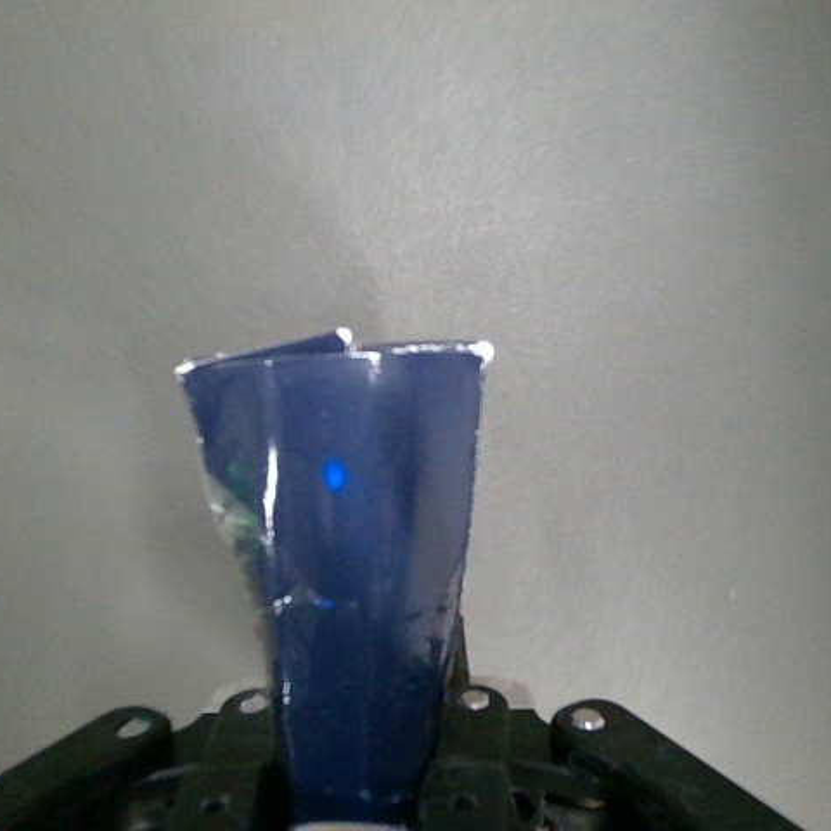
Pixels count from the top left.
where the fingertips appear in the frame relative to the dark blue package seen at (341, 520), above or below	below
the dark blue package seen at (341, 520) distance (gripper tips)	73 mm
